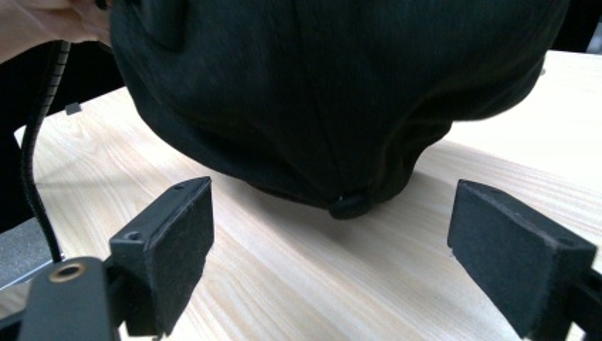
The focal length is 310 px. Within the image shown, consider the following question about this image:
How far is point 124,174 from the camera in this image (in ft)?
1.126

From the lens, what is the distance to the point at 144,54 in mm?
119

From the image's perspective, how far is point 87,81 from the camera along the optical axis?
1.044 metres

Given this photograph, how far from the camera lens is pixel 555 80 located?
353mm

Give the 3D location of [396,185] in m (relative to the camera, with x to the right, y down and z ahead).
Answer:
(0.067, 0.011, 0.214)

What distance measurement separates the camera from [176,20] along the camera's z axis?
0.353ft

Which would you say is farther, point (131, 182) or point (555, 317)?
point (131, 182)

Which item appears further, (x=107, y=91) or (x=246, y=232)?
(x=107, y=91)

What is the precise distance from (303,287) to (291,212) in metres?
0.070

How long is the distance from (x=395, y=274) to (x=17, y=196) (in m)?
1.309

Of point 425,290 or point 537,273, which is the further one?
point 425,290

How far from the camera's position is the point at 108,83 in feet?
3.573

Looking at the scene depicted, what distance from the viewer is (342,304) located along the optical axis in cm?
19.0

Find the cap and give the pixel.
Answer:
[320,91]

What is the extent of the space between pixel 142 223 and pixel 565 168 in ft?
1.011

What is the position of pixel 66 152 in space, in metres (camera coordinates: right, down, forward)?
(-0.311, -0.023, 0.407)

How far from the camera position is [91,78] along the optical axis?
1.049 m

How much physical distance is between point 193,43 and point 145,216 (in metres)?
0.071
